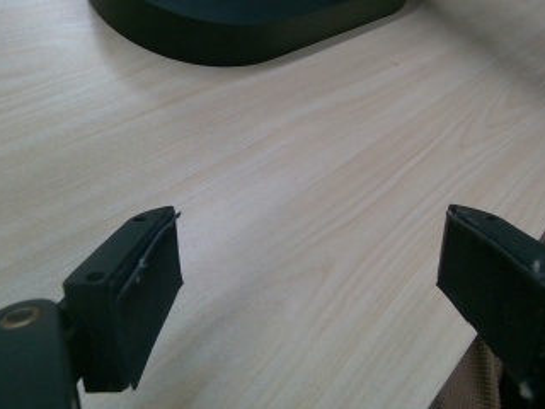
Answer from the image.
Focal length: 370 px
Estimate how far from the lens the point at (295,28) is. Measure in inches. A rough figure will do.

About 9 inches.

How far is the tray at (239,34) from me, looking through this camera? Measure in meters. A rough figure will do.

Close to 0.21 meters.

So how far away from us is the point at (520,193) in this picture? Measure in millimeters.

Estimated at 236 millimeters.

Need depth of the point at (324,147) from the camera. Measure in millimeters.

Estimated at 211 millimeters.

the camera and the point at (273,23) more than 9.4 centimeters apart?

Yes

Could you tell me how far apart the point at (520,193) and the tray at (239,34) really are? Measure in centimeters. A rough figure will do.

Estimated: 20 centimeters.

